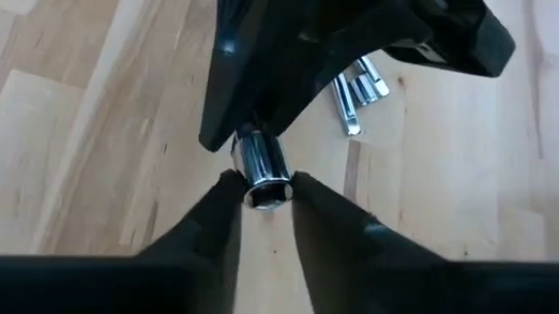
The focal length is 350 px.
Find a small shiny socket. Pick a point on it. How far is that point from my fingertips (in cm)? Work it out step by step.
Where the fingertips would meet: at (267, 182), depth ≈ 10.9 cm
Small shiny socket: at (261, 167), depth ≈ 9.9 cm
Forward = object depth − fingertip depth = 9.9 − 10.9 = -1.0 cm
Right of the fingertips ≈ -0.3 cm
Down from the fingertips ≈ -0.6 cm
Distance = √(forward² + right² + down²) = √((-1.0)² + (-0.3)² + (-0.6)²) = 1.2 cm
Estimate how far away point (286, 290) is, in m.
0.209
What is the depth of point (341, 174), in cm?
23.7
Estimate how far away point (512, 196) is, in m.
0.269
